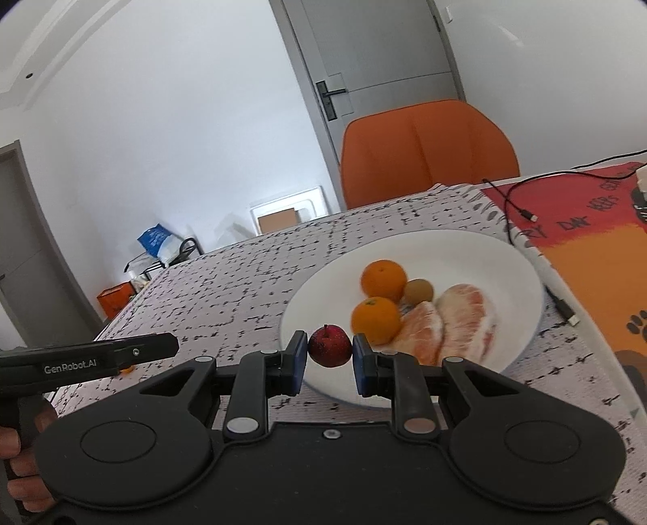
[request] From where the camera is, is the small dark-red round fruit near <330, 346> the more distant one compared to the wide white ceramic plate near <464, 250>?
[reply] no
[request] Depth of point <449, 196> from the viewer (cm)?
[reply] 45.0 centimeters.
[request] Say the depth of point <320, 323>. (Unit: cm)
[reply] It's roughly 25.6 centimeters from the lens.
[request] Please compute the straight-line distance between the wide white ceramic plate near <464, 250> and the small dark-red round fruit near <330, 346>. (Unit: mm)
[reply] Looks like 193 millimeters.
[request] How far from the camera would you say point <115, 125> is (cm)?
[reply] Its depth is about 154.2 centimeters.
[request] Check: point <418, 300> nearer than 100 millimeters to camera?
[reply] no
